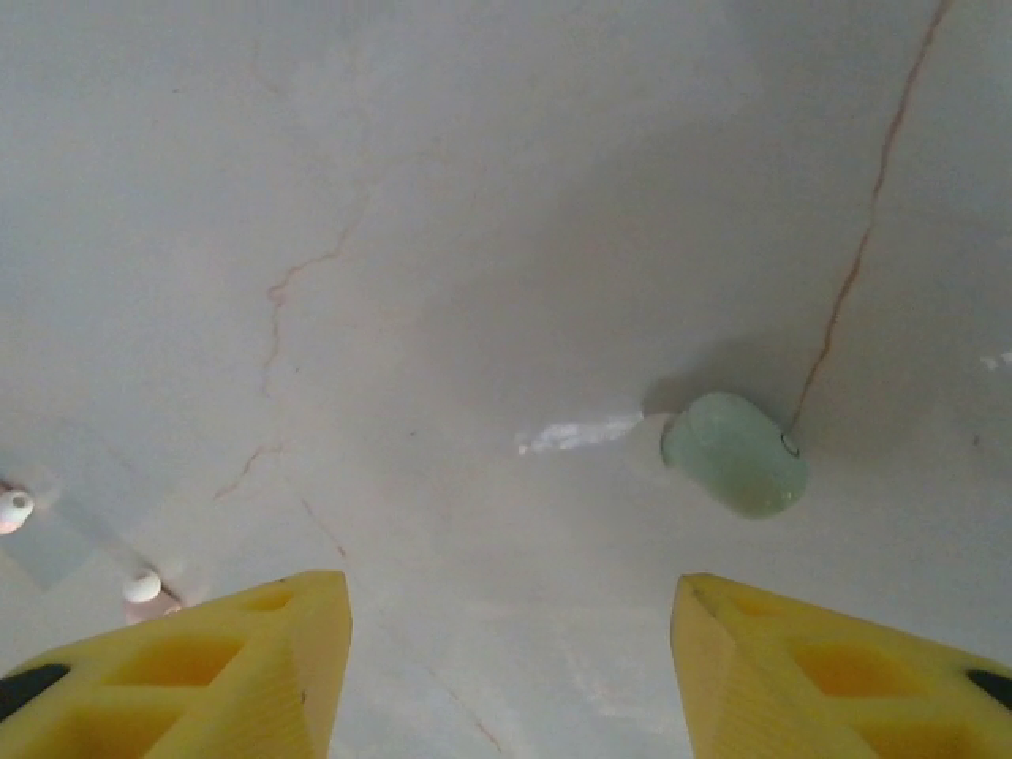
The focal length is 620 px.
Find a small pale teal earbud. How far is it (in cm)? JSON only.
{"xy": [721, 441], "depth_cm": 10.0}
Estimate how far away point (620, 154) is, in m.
0.089
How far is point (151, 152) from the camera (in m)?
0.126
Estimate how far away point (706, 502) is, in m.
0.113
